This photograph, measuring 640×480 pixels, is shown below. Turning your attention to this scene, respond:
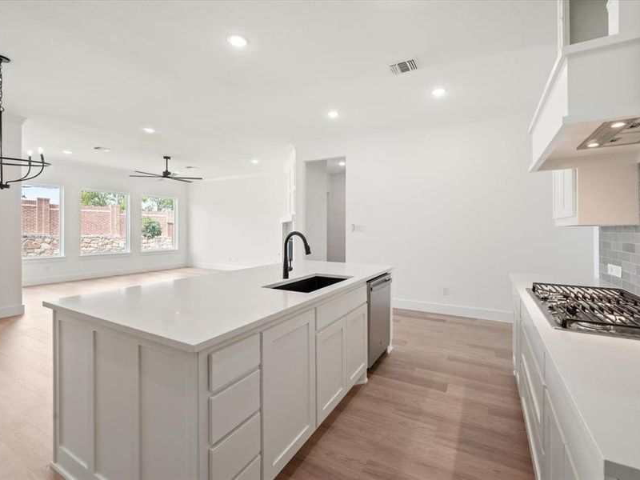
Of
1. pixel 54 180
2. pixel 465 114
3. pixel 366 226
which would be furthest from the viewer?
pixel 54 180

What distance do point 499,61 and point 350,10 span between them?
1540 millimetres

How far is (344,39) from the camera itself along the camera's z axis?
2408 mm

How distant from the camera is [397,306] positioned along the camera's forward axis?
455 cm

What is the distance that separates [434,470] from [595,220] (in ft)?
5.73

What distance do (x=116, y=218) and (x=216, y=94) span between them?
6.39 meters

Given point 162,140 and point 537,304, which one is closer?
point 537,304

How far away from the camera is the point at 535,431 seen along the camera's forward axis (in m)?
1.31

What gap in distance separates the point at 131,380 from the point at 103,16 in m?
2.57

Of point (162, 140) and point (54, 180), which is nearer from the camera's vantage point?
point (162, 140)

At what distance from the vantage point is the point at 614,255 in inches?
77.8

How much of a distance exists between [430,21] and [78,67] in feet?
10.6

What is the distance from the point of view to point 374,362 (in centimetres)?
269

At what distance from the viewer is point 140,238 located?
8646 millimetres

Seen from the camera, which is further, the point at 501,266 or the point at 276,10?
the point at 501,266

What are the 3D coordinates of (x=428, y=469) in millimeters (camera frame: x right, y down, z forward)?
(578, 1213, 1536)

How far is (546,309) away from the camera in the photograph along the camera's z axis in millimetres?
1365

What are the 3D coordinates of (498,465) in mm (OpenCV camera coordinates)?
(966, 1212, 1540)

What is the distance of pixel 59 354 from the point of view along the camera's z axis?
1.52 meters

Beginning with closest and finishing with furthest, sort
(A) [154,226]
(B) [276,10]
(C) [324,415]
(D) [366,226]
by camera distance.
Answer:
(C) [324,415] < (B) [276,10] < (D) [366,226] < (A) [154,226]

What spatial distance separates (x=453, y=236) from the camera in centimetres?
415

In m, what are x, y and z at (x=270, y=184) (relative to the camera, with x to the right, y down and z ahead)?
(-1.32, -1.52, 8.19)

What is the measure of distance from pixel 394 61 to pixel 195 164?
5908mm
